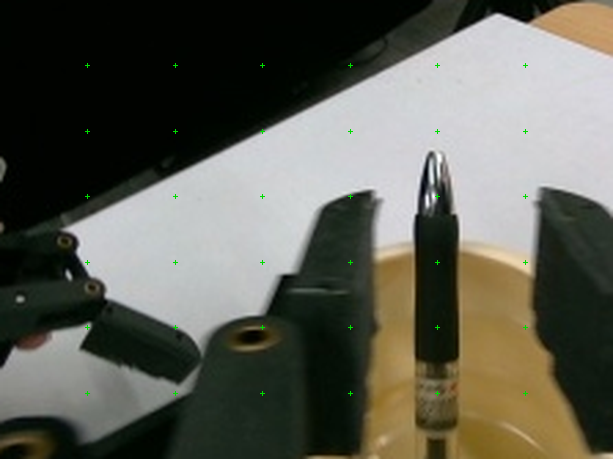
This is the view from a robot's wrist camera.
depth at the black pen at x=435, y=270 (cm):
15
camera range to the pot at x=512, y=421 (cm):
20
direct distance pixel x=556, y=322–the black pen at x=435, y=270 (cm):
6
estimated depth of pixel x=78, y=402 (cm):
28
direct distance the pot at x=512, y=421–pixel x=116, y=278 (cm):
22
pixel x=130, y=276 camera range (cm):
34
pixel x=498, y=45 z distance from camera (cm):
42
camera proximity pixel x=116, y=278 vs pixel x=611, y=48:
pixel x=116, y=278
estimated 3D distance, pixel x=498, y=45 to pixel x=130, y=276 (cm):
30
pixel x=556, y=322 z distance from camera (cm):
9
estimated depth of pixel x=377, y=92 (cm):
41
